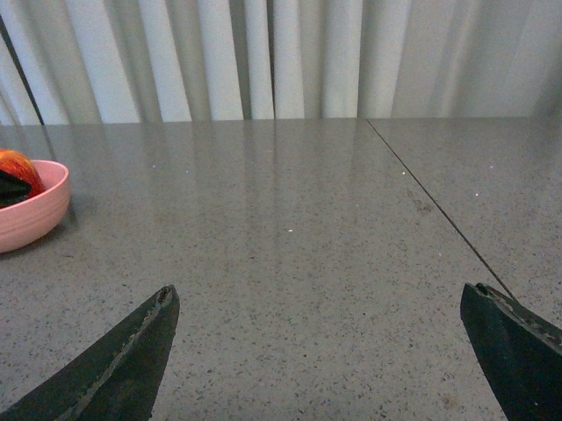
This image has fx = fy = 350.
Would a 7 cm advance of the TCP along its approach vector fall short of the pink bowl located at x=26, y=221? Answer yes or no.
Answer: Yes.
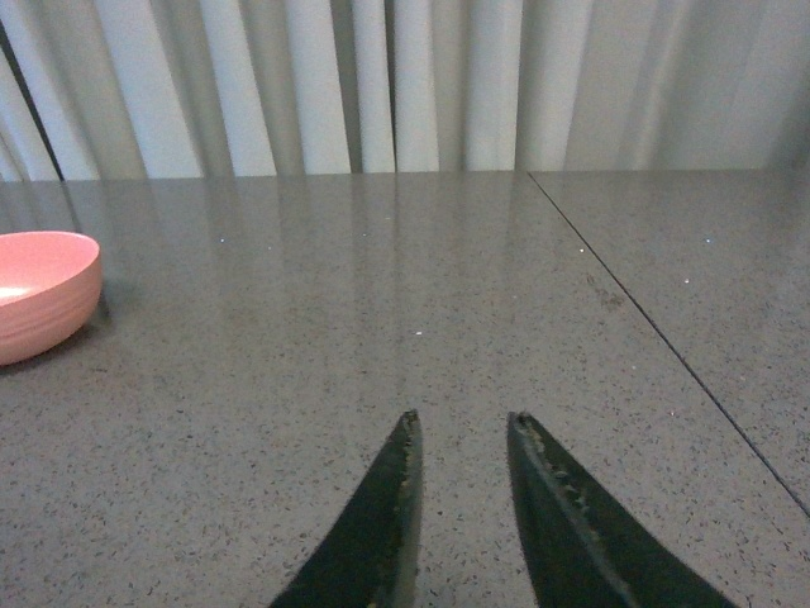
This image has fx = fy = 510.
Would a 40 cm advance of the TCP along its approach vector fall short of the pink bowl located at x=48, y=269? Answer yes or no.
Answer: No.
